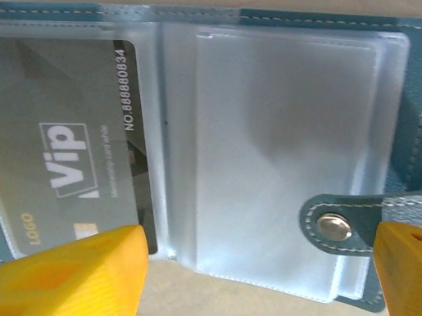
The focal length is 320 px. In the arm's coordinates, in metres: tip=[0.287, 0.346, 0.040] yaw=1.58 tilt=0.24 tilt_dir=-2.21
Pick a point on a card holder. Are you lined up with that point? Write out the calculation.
Card holder: pixel (283, 153)
Spot straight below the gripper: (270, 204)
Offset right in the picture ≈ 0.004 m
Offset up in the picture ≈ 0.020 m
Picture right, in the arm's axes = (cos(yaw), sin(yaw)) = (cos(1.58), sin(1.58)) = (-0.009, 1.000)
Picture up, in the arm's axes = (-sin(yaw), cos(yaw)) = (-1.000, -0.009)
Move = offset right · picture right + offset up · picture up = 0.004 · (-0.009, 1.000) + 0.020 · (-1.000, -0.009) = (-0.020, 0.004) m
Target = tip + move = (0.287, 0.346) + (-0.020, 0.004) = (0.267, 0.350) m
Distance to move = √((-0.020)² + 0.004²) = 0.02040 m
Lined up (within 0.02 m)? 0.02040 ≥ 0.02, so no
